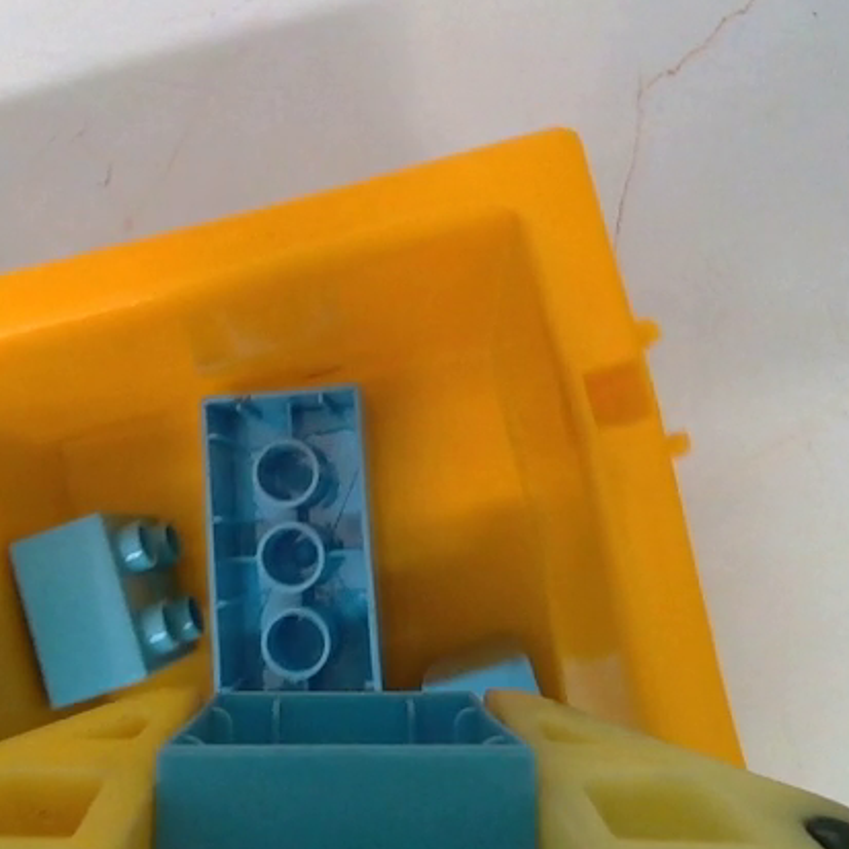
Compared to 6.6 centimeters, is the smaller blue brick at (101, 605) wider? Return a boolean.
False

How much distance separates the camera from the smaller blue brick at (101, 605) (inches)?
6 inches

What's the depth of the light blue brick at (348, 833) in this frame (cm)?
7 centimeters

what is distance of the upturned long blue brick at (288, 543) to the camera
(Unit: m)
0.16 meters

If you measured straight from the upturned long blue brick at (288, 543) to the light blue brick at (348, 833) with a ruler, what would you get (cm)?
9 centimeters

